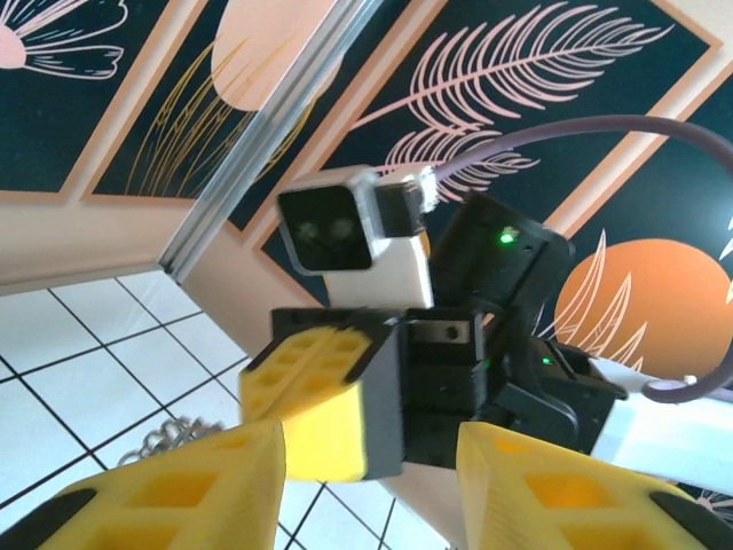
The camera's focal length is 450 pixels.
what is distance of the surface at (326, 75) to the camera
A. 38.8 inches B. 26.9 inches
B
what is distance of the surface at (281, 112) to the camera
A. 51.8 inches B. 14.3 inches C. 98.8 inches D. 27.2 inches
D
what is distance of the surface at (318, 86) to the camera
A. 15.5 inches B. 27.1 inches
B
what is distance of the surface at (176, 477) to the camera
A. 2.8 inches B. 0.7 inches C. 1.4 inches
A
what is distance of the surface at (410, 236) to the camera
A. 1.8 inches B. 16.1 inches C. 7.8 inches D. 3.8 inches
C
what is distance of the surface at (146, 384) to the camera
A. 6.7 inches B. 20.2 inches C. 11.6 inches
B
